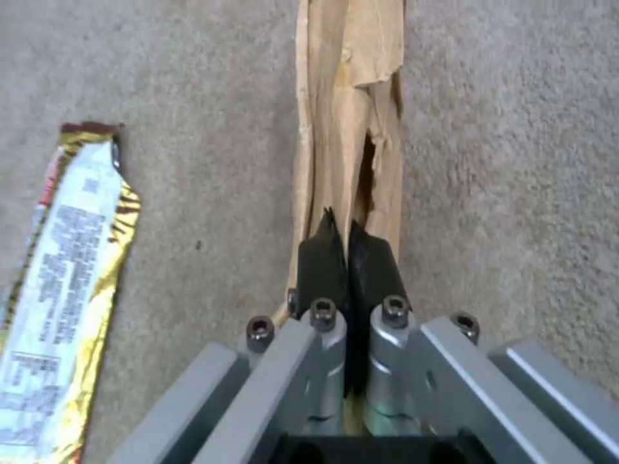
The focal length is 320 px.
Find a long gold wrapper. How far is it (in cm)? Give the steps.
Position in the image: (64, 290)
Endpoints: (14, 284), (112, 308)
Apparent size = √((112 - 14)² + (308 - 284)²) = 101 px
True size ≈ 5.5 cm
Depth = focal length · true size / apparent size = 320 · 5.5 / 101 = 17.4 cm
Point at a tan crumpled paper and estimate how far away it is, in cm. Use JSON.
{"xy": [349, 96], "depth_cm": 12.6}
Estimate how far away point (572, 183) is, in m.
0.190
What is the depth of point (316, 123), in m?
0.145
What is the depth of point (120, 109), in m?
0.224
